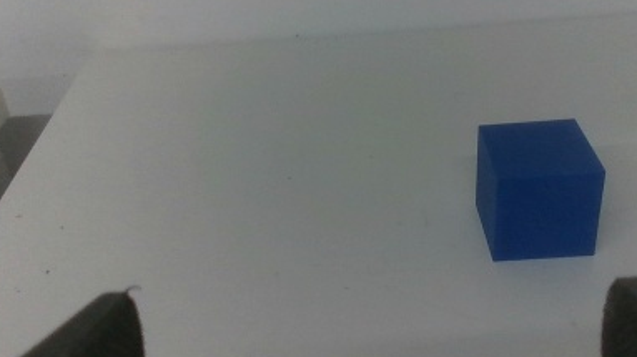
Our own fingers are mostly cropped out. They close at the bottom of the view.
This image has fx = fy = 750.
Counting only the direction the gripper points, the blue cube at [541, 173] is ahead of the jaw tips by 8.7 inches.
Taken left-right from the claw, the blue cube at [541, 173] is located 3.4 inches to the right.
